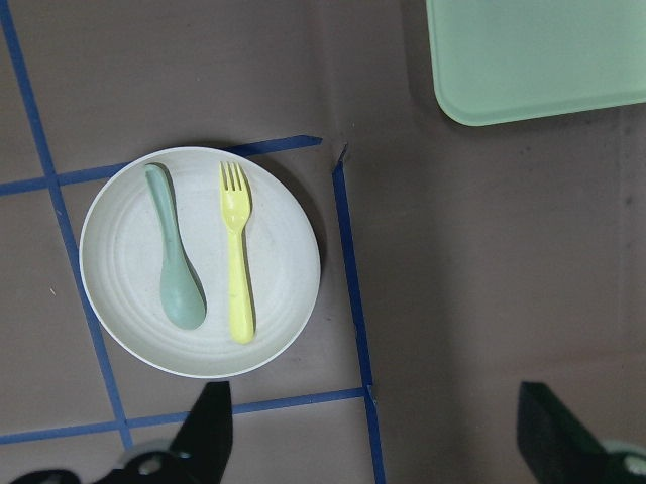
<question>Tell me if the plate at pixel (119, 252) would slide into a 10 centimetres opening without touching the sides. (yes/no)</question>
<answer>no</answer>
